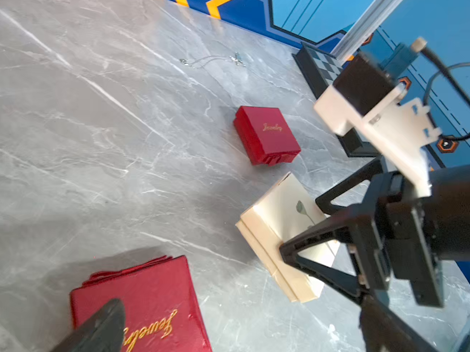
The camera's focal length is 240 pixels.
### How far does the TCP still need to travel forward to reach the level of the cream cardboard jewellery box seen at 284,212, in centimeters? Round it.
Around 12 centimeters

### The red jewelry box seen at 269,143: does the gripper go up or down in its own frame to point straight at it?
Down

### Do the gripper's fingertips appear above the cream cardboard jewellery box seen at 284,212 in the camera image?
No

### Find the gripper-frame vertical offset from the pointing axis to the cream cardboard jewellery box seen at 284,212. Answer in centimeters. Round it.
4 centimeters down

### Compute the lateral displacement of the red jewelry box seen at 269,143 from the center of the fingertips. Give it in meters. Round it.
0.04 meters right

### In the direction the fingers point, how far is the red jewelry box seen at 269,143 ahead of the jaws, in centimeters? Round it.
Around 28 centimeters

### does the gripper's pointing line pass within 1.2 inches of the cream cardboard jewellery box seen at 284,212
No

